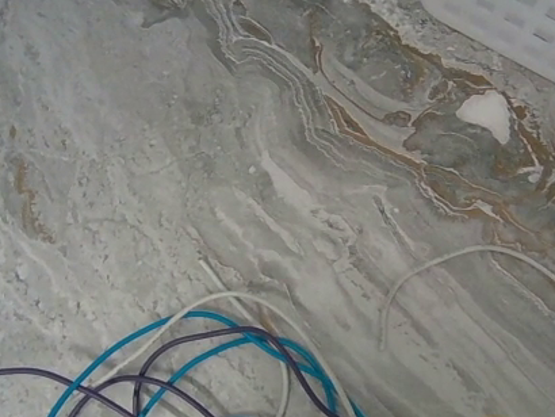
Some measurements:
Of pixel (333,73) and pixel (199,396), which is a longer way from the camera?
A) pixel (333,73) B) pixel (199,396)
A
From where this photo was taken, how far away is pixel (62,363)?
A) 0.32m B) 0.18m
B
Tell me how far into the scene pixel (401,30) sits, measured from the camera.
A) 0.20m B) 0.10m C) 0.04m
A
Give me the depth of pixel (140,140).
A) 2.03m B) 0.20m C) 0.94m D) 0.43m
B
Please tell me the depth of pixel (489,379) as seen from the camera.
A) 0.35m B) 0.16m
B
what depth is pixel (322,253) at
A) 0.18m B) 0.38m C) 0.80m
A
